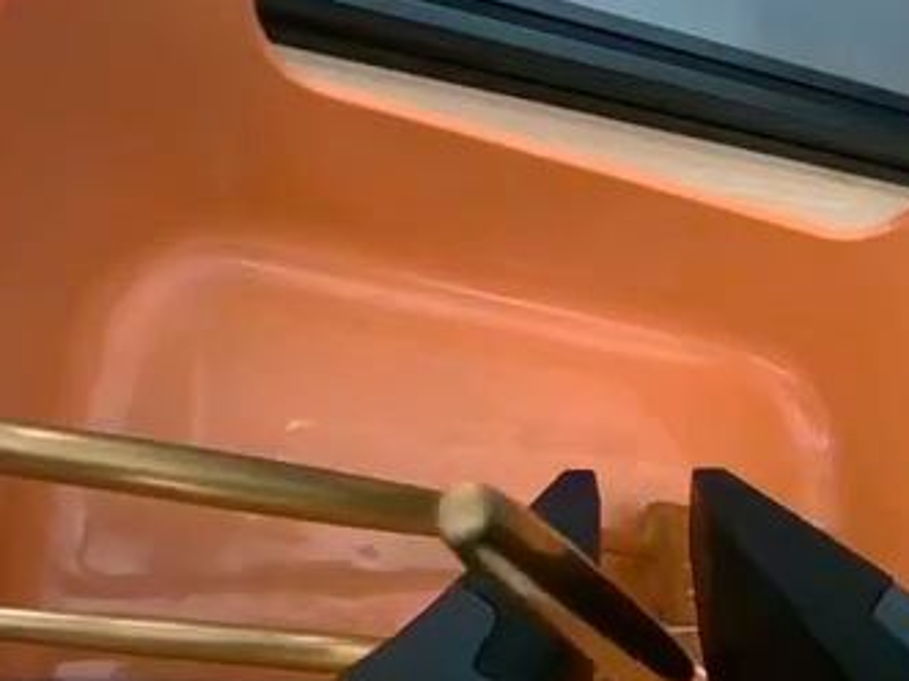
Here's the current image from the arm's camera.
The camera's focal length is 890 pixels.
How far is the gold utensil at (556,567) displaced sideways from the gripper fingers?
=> 1.0 centimeters to the left
